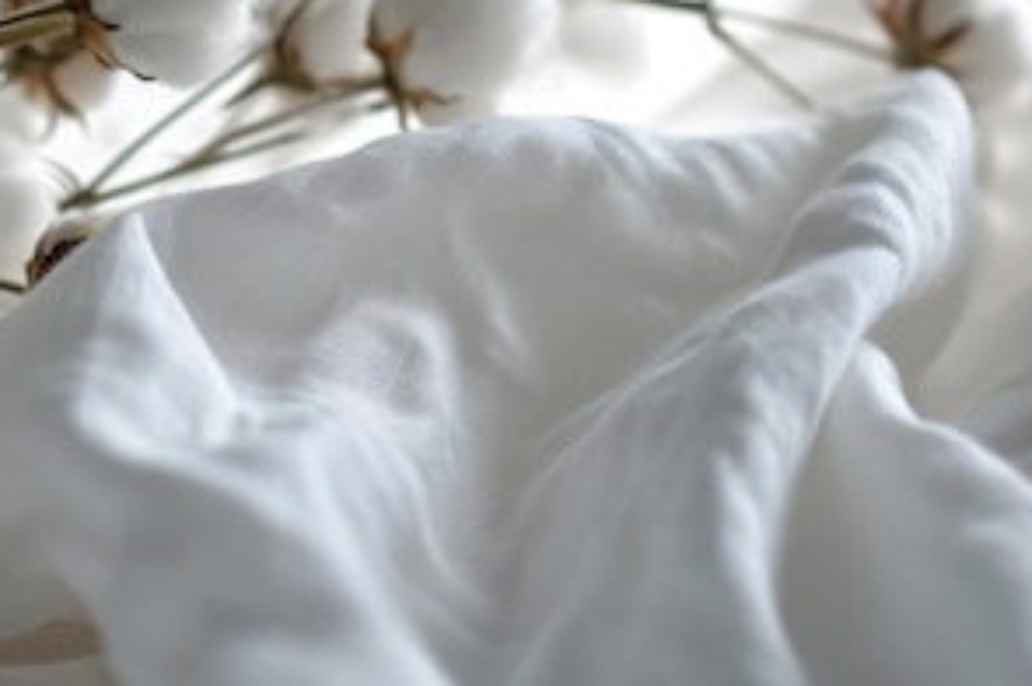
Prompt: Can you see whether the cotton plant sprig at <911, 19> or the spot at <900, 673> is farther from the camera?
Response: The cotton plant sprig at <911, 19>

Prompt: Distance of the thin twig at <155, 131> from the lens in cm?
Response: 73.9 cm

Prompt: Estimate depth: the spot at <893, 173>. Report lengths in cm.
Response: 67.8 cm

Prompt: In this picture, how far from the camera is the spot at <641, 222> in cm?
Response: 67.3 cm

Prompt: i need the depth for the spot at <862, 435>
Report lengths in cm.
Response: 61.3 cm

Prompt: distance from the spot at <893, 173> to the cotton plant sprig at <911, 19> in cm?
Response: 12.0 cm

